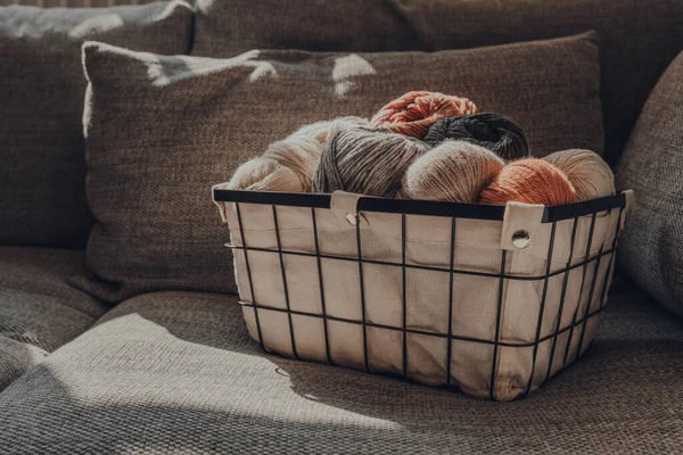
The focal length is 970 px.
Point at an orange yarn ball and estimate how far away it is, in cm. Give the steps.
Location: (420, 112)
Edge pixels: (370, 121), (472, 102)
Size in pixels = √((472 − 370)² + (121 − 102)²) = 104 px
Real size ≈ 11.2 cm
Depth = focal length × real size ÷ size in pixels = 970 × 11.2 ÷ 104 = 104.5 cm
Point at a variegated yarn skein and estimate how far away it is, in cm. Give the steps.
Location: (290, 159)
Edge pixels: (233, 189), (359, 117)
Size in pixels = √((359 − 233)² + (189 − 117)²) = 145 px
Real size ≈ 15.2 cm
Depth = focal length × real size ÷ size in pixels = 970 × 15.2 ÷ 145 = 101.7 cm
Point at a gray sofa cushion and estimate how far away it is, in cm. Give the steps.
Location: (262, 107)
Edge pixels: (89, 184), (594, 52)
Size in pixels = √((594 − 89)² + (184 − 52)²) = 522 px
Real size ≈ 68.2 cm
Depth = focal length × real size ÷ size in pixels = 970 × 68.2 ÷ 522 = 126.7 cm
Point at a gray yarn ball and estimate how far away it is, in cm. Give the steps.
Location: (367, 162)
Edge pixels: (313, 175), (429, 148)
Size in pixels = √((429 − 313)² + (175 − 148)²) = 119 px
Real size ≈ 11.5 cm
Depth = focal length × real size ÷ size in pixels = 970 × 11.5 ÷ 119 = 93.7 cm
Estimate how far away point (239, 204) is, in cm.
101.5
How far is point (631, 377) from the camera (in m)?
0.966
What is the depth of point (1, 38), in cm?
147.9
